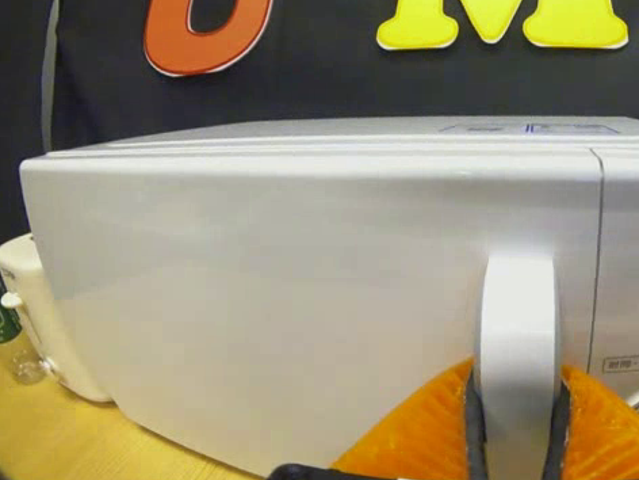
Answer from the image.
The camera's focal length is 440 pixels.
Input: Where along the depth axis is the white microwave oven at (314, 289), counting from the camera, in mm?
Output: About 145 mm
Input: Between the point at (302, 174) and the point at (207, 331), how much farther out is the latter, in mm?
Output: About 50 mm
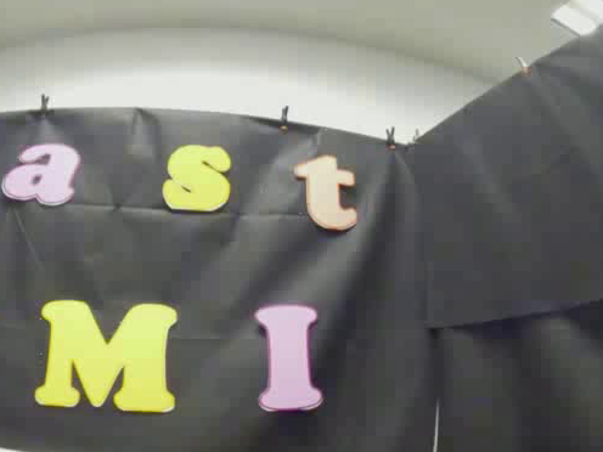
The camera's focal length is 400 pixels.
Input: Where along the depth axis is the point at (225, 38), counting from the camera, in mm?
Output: About 1978 mm
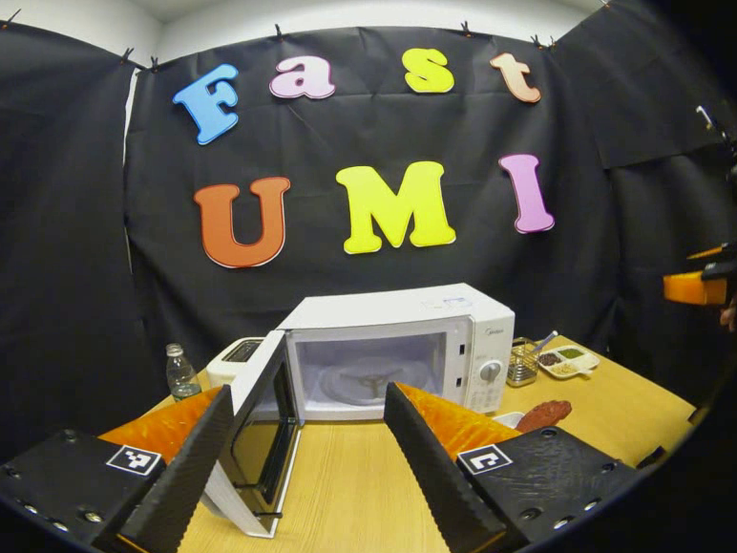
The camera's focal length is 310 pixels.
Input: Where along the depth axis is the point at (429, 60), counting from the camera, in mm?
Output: About 823 mm
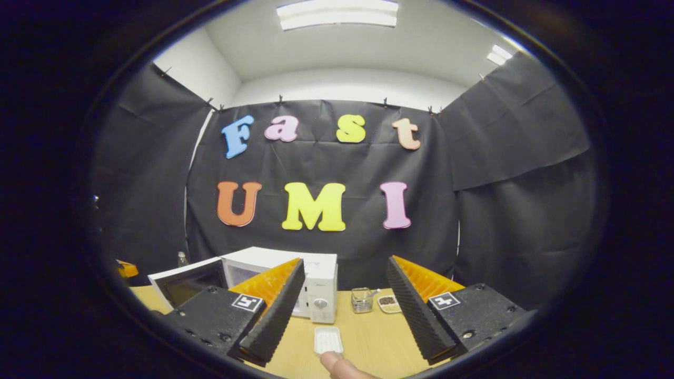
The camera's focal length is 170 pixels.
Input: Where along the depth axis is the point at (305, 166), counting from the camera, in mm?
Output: About 957 mm
